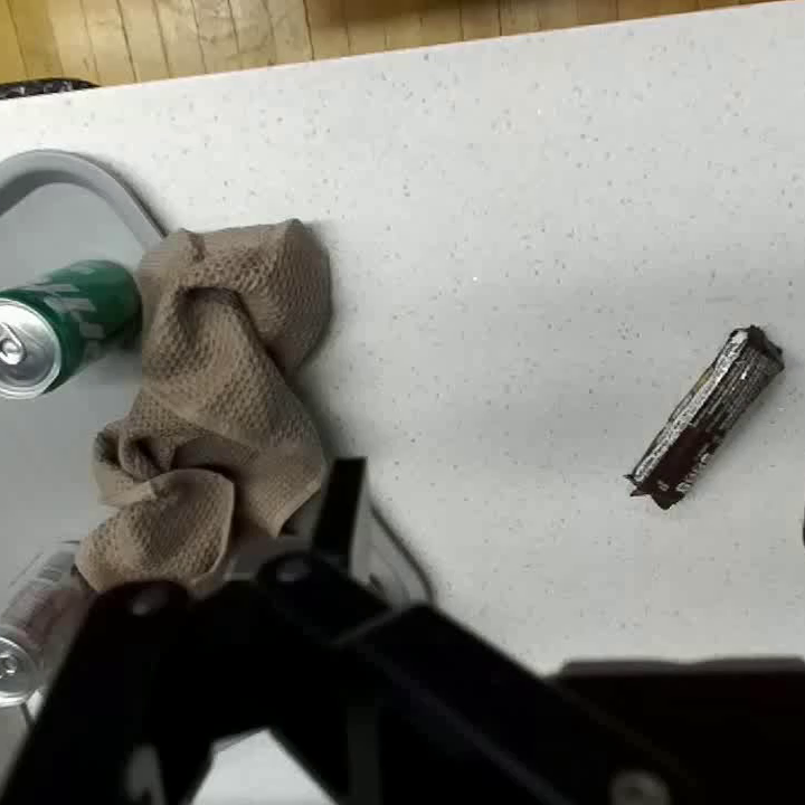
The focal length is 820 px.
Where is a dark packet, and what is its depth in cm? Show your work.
Pixel: (704, 419)
Edge pixels: (645, 495), (767, 337)
Apparent span = √((767 - 645)² + (495 - 337)²) = 200 px
True span ≈ 12.3 cm
Distance from the camera = focal length × true span / apparent span = 820 × 12.3 / 200 = 50.4 cm
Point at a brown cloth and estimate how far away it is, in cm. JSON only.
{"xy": [227, 368], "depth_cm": 46.2}
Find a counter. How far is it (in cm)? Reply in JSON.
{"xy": [562, 223], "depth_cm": 48.3}
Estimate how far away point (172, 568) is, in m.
0.540
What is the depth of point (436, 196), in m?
0.483
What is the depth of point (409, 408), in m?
0.532
